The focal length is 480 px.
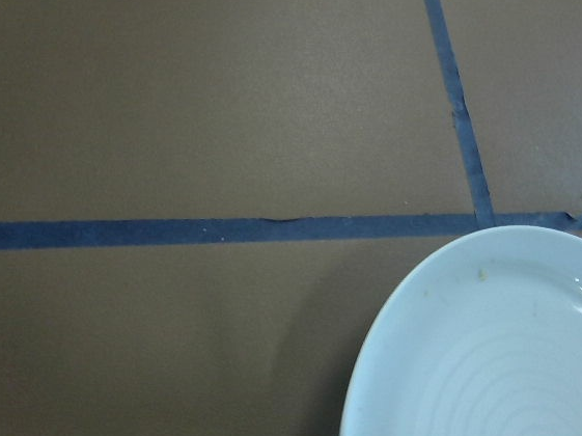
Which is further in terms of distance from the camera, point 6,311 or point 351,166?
point 351,166

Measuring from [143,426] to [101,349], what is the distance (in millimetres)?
29

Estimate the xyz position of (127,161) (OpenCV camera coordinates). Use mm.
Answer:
(-62, -21, 184)

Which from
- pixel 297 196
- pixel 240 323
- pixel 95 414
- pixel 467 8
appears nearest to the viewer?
pixel 95 414

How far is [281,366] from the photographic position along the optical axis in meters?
0.17

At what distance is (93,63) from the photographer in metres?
0.19

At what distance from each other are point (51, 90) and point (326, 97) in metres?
0.11

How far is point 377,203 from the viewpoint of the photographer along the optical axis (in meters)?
0.20

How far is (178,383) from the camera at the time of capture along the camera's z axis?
0.16 m

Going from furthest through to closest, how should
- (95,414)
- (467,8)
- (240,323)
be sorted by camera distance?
(467,8), (240,323), (95,414)

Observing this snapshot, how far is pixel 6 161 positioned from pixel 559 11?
294 mm

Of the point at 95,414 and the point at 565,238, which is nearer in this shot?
the point at 95,414

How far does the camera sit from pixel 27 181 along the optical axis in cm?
17.3

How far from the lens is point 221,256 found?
18.1cm

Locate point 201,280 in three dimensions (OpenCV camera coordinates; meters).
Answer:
(-0.032, 0.023, 0.176)

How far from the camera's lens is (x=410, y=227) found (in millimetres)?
206

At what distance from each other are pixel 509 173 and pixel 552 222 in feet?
0.10

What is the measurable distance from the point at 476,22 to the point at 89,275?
22.7cm

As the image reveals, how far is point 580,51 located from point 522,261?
0.484ft

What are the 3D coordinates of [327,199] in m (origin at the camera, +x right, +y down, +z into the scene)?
(0.015, -0.008, 0.200)

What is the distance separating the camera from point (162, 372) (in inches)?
6.43

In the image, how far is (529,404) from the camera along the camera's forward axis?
0.19 m

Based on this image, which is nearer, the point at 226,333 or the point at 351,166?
the point at 226,333
